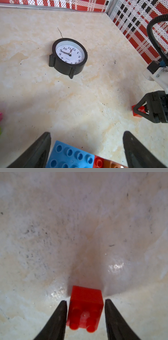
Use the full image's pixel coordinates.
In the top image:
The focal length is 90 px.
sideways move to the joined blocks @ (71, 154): left 2 cm
